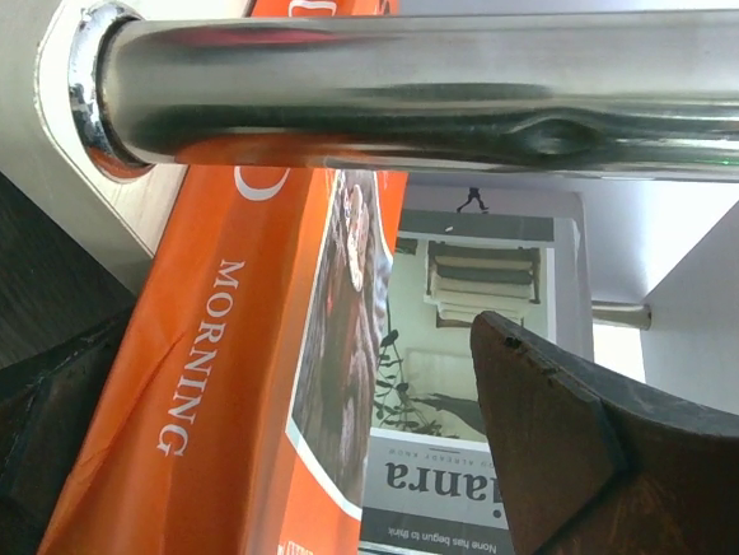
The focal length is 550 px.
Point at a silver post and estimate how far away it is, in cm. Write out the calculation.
Position in the image: (667, 96)
Endpoints: (479, 17), (479, 168)
Size in pixels = 168 - 17 = 151 px
Actual size ≈ 2.2 cm
Distance = focal length × actual size / size in pixels = 550 × 2.2 / 151 = 8.0 cm
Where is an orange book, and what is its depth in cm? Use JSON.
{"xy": [220, 465], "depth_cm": 9.5}
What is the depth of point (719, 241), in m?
0.399
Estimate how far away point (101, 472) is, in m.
0.092
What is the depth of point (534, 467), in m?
0.104
